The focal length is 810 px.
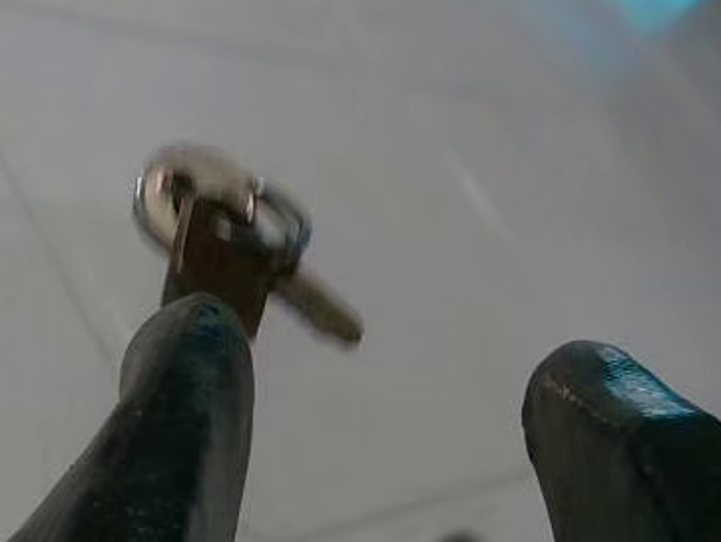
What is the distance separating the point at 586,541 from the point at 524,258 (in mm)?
114

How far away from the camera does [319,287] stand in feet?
0.463

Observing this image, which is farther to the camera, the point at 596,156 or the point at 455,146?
the point at 596,156

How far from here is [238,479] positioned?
89 millimetres

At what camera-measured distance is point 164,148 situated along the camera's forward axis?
0.455ft

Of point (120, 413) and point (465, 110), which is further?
point (465, 110)

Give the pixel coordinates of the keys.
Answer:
(222, 240)

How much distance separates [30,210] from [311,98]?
76 millimetres

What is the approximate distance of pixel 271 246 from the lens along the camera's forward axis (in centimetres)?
14.2

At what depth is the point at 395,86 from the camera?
20.3cm

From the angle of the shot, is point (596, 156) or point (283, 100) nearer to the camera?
point (283, 100)

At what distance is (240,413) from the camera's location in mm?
96

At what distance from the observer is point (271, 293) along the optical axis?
14.2 cm

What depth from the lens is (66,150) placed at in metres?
0.127

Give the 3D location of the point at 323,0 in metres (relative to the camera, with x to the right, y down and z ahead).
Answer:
(-0.010, -0.068, 0.209)

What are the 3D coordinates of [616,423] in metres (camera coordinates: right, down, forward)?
(0.025, 0.015, 0.078)

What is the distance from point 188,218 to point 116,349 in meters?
0.032
